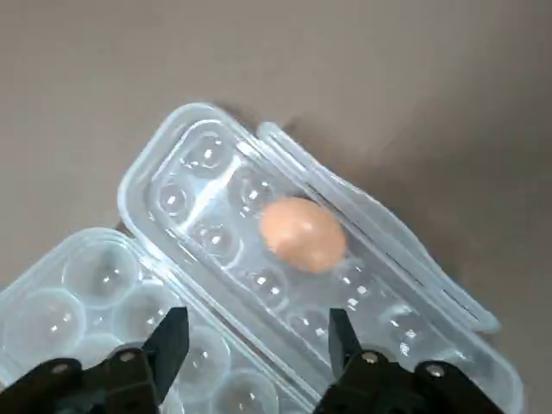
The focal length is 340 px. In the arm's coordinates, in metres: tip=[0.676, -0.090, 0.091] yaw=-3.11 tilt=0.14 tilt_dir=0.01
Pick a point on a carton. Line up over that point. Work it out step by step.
Carton: pixel (216, 259)
Spot straight below the gripper: (285, 265)
Offset right in the picture ≈ -0.053 m
Offset up in the picture ≈ 0.003 m
Picture right, in the arm's axes = (cos(yaw), sin(yaw)) = (cos(-3.11), sin(-3.11)) = (-1.000, -0.032)
Picture up, in the arm's axes = (-sin(yaw), cos(yaw)) = (0.032, -1.000)
Move = offset right × picture right + offset up × picture up = -0.053 × (-1.000, -0.032) + 0.003 × (0.032, -1.000) = (0.053, -0.001) m
Goal = tip + move = (0.676, -0.090) + (0.053, -0.001) = (0.729, -0.091) m
Distance to move = √(0.053² + (-0.001)²) = 0.053 m
Lined up to begin with (within 0.02 m)? 0.053 ≥ 0.02, so no
